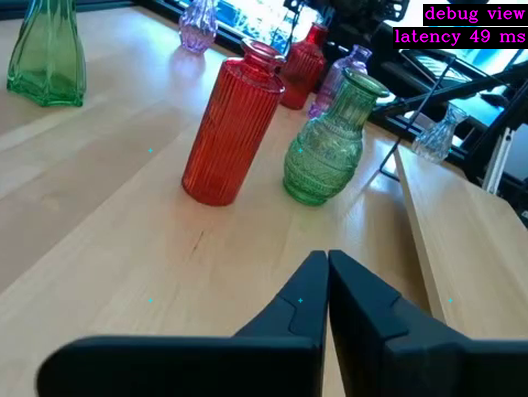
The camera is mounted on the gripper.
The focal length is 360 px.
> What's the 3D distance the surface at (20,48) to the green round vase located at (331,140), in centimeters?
28.2 centimetres
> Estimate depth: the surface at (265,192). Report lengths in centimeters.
36.4 centimetres
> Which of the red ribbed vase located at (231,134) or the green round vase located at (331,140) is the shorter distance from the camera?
The red ribbed vase
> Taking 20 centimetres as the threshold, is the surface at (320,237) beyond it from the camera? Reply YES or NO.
YES
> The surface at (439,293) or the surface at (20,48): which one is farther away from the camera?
The surface at (20,48)
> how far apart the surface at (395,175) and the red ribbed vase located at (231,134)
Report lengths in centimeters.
33.3 centimetres
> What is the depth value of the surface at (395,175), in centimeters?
52.5 centimetres
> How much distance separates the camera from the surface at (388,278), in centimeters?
33.2 centimetres
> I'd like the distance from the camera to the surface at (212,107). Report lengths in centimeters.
27.5 centimetres
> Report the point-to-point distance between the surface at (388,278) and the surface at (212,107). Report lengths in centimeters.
22.2 centimetres
